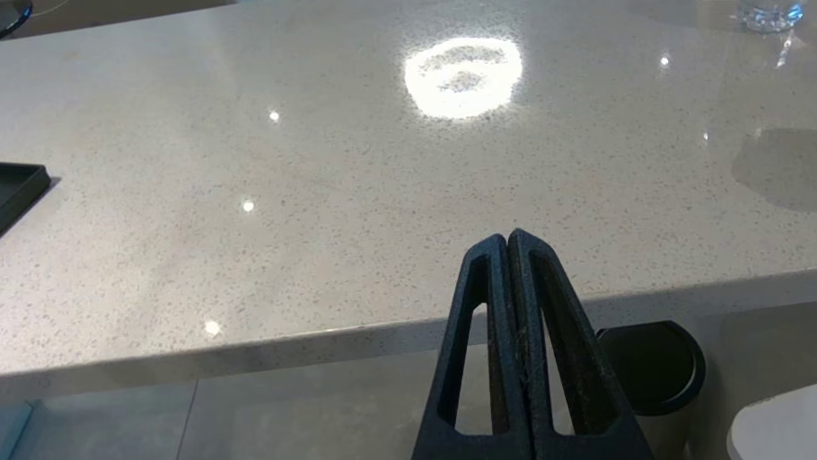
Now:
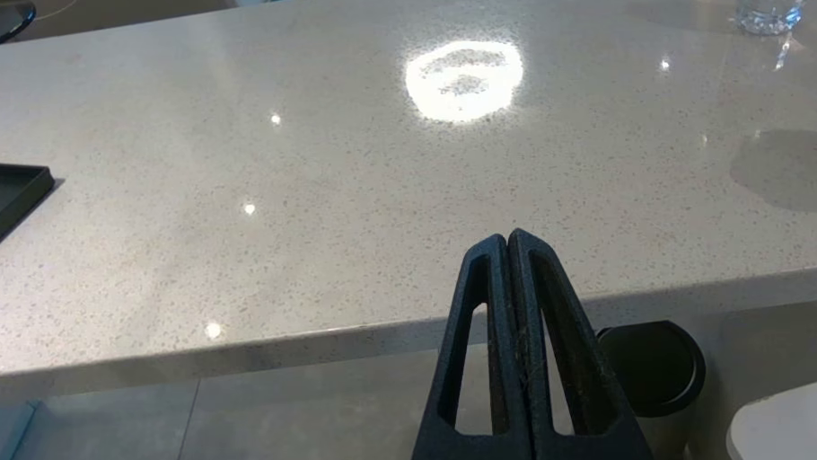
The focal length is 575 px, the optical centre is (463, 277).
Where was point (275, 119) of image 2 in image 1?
[273, 117]
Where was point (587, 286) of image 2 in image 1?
[588, 286]
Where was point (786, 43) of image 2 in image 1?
[788, 40]
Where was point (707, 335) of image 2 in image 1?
[706, 334]
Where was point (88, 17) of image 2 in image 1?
[85, 13]
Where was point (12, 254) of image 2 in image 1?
[8, 254]
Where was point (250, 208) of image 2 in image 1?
[247, 207]
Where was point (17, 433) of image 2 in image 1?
[15, 431]
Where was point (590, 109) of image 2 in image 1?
[590, 107]
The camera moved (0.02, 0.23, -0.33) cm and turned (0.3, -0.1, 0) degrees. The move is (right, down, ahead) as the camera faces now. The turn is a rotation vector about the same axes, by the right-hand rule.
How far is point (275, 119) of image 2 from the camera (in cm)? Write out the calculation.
In image 1: (273, 117)
Lens distortion: small
Without the rotation = (273, 117) rotated by (-0.3, 0.1, 0) degrees = (274, 120)
Disparity in x = 274 - 275 = -1 px, too small to triangulate
Depth ~ 58.3 cm
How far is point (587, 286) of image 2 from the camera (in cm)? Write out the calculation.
In image 1: (588, 286)
Lens distortion: small
Without the rotation = (588, 286) rotated by (-0.3, 0.1, 0) degrees = (589, 289)
Disparity in y = 289 - 286 = 3 px, too small to triangulate
Depth ~ 40.1 cm
